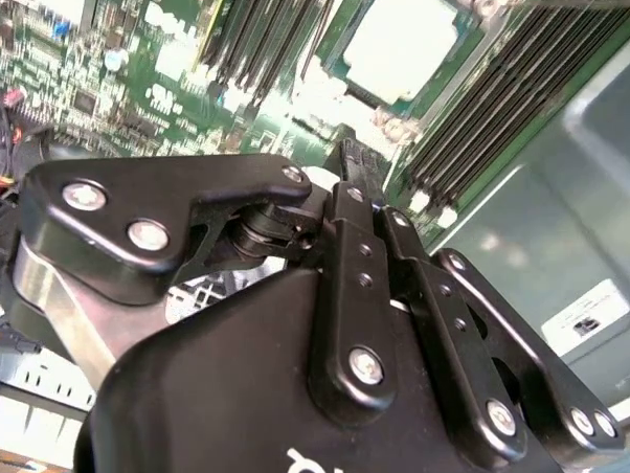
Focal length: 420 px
Is the surface at <460, 243> nearer the camera than the surface at <605, 58>, or is it the reverse? Answer: surface at <605, 58>
Next, the distance between the surface at <460, 243> and the surface at <107, 44>. (Unit: centimetres) Digits only. Answer: 22.4
Need the closer of the surface at <85, 252> and the surface at <582, 271> to the camera. Answer: surface at <85, 252>
Camera distance of the surface at <390, 50>? (Unit: centimetres) Digits only. Answer: 19.9
Can you see whether the surface at <542, 396> or the surface at <107, 44> is farther from the camera? Answer: surface at <107, 44>
How far apart, point to point, are the surface at <390, 50> and the surface at <542, 396>? (Unit: centimetres) Digits only. Answer: 16.5
